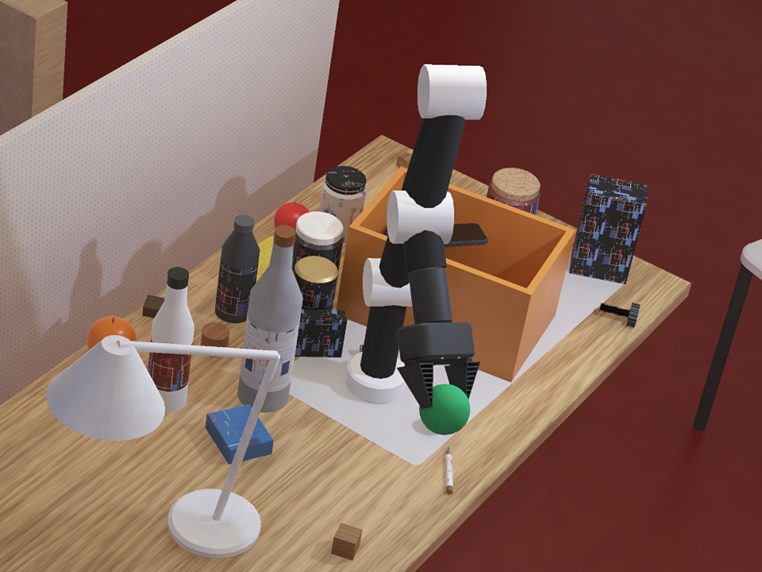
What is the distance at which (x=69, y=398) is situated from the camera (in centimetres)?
251.6

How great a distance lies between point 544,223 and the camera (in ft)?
10.504

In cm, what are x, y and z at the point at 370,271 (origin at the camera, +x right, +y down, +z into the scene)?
(-1.5, -2.1, 295.4)

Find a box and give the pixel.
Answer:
[608, 229]

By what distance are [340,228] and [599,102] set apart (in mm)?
2324

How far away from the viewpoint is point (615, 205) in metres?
3.307

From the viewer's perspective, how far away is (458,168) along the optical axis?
5.019 m

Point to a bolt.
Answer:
(624, 312)

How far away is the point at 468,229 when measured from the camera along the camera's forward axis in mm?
3211

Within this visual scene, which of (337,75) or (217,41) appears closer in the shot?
(217,41)

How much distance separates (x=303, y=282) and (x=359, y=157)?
55.0 cm

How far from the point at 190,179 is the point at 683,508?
133.2 centimetres

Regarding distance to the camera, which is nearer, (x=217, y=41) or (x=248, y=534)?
(x=248, y=534)

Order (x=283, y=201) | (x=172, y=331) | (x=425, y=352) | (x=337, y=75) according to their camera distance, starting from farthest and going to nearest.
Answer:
(x=337, y=75), (x=283, y=201), (x=172, y=331), (x=425, y=352)

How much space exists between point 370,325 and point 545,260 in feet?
1.213

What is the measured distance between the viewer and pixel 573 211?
493.9cm

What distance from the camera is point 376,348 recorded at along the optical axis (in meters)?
3.022

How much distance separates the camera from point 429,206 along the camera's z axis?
8.784 feet

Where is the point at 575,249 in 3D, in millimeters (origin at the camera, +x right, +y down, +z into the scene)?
(320, -61, 3366)
